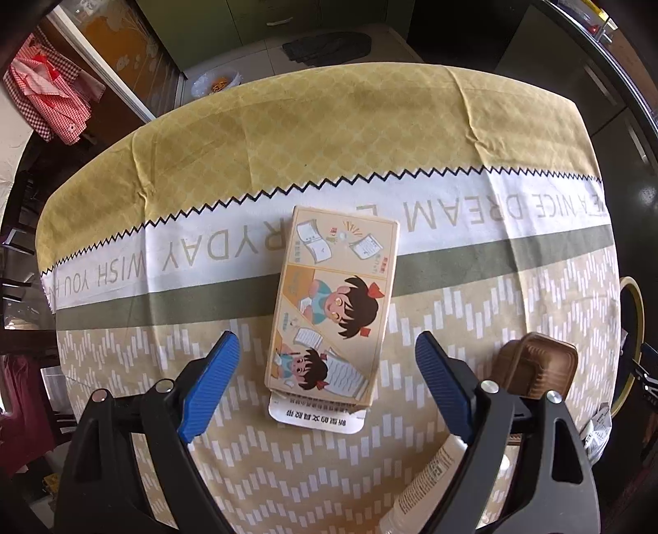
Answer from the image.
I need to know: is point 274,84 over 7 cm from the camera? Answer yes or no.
yes
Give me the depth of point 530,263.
13.4 cm
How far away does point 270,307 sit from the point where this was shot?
13.9 cm
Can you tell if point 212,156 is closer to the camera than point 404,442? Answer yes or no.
no
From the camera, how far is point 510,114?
13.3 cm
